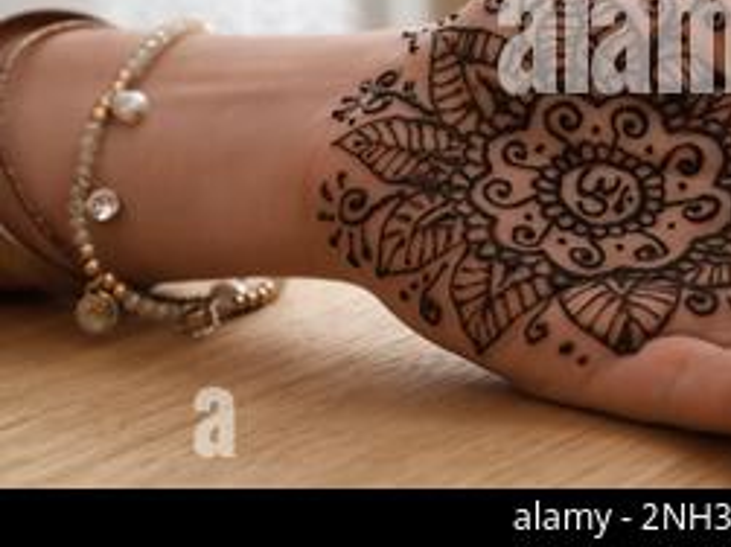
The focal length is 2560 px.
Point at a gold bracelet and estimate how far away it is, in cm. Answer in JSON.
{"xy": [109, 208], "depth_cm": 57.1}
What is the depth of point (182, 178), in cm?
57.1
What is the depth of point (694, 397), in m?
0.49
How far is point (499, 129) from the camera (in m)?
0.55
